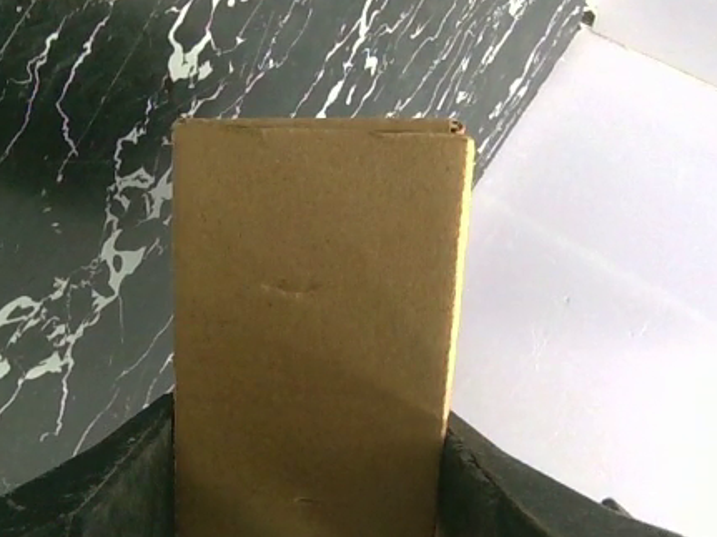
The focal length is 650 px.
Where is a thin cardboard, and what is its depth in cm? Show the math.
Position in the image: (320, 228)
Edges: (175, 369), (451, 369)
Apparent span = 451 - 175 = 276 px
Actual span: about 4.9 cm
Distance = focal length * actual span / apparent span = 650 * 4.9 / 276 = 11.5 cm
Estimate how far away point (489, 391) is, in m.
0.746
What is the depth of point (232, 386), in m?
0.117
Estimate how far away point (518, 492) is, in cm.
8.8
